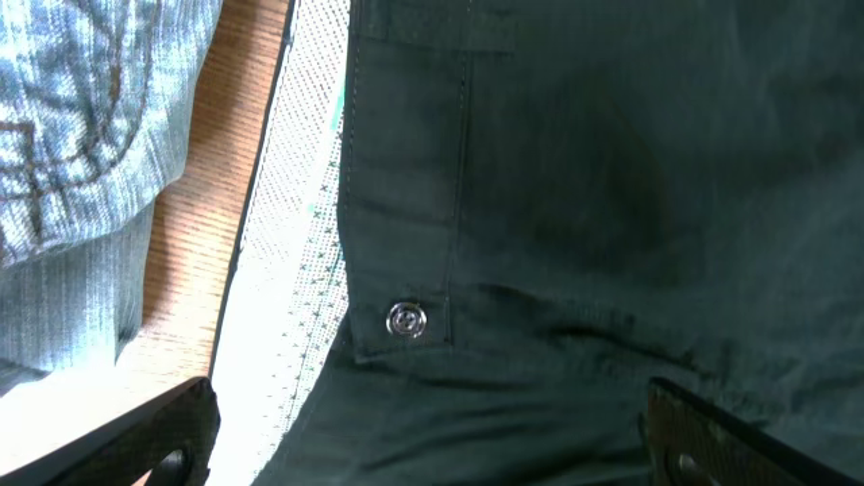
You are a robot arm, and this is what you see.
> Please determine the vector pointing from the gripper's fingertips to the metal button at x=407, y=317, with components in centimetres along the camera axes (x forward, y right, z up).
(7.6, -0.9, 0.5)
